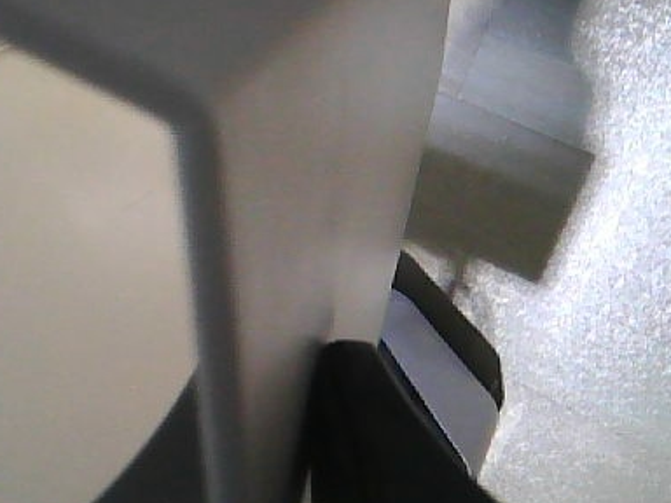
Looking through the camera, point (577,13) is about 735 mm away.
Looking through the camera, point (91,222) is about 349 mm away.
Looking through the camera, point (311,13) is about 79 mm away.
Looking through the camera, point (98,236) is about 346 mm away.
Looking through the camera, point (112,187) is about 364 mm away.
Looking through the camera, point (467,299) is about 824 mm away.
